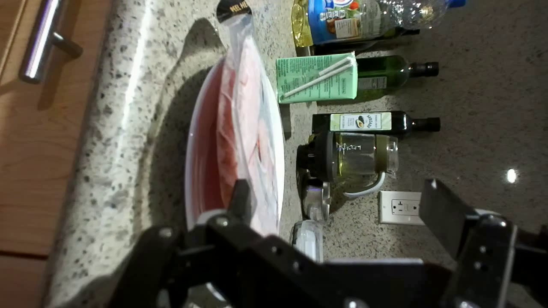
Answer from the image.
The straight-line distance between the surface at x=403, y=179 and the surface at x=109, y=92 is 0.655 m.
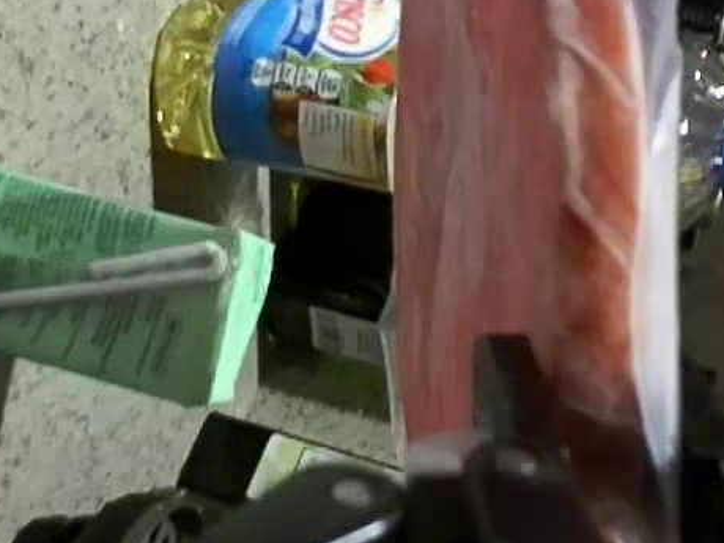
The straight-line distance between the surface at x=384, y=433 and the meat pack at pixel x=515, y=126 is 0.599 m.
